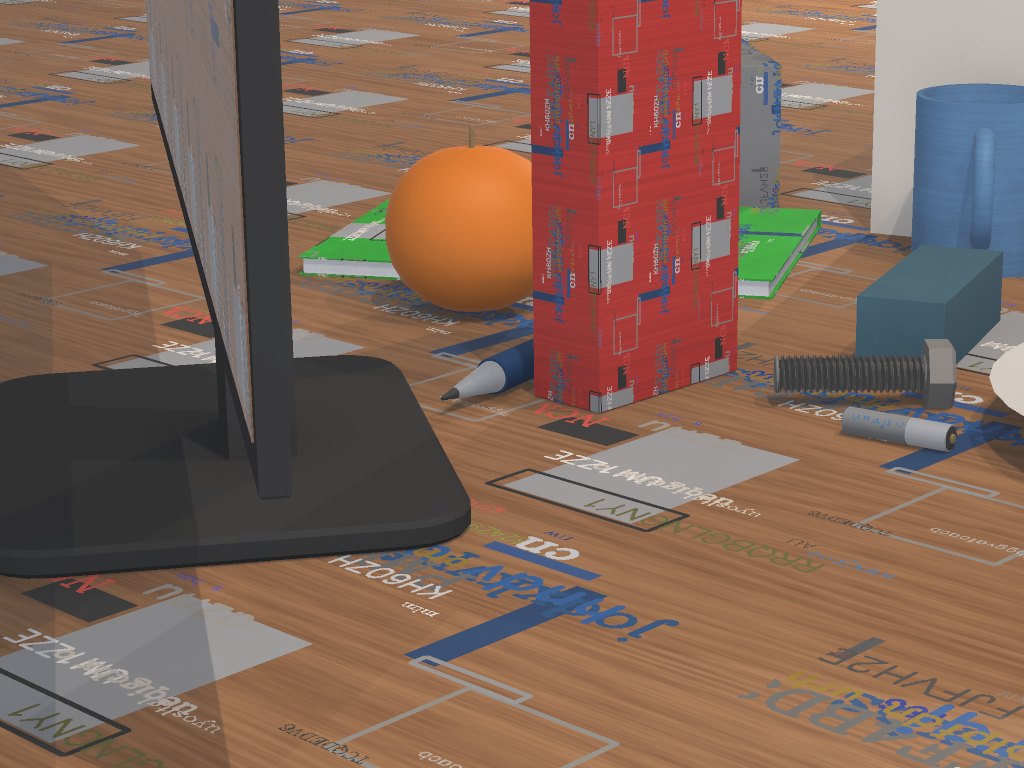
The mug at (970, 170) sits 44.6 inches from the camera.
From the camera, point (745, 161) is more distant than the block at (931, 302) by 13.0 inches.
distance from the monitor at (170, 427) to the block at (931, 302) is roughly 12.6 inches
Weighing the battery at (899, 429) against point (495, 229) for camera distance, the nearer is the battery at (899, 429).
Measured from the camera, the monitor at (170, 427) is 35.2 inches away.
